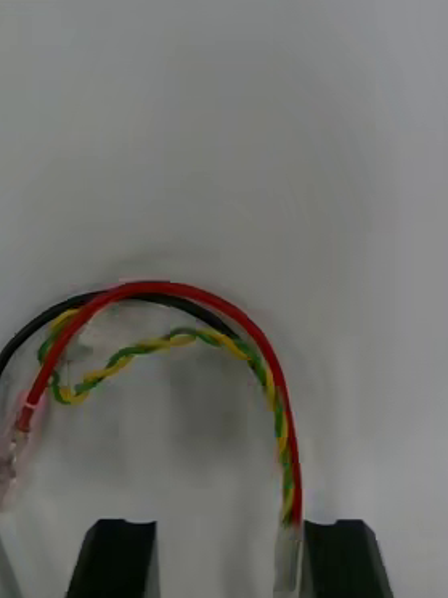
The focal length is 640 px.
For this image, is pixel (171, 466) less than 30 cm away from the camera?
Yep

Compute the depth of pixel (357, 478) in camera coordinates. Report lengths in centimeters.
12 cm

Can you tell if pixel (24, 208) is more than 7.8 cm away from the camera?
Yep

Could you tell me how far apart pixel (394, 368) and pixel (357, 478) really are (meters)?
0.02 m

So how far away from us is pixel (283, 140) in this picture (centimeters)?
10 cm

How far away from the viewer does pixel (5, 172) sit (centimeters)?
10 cm

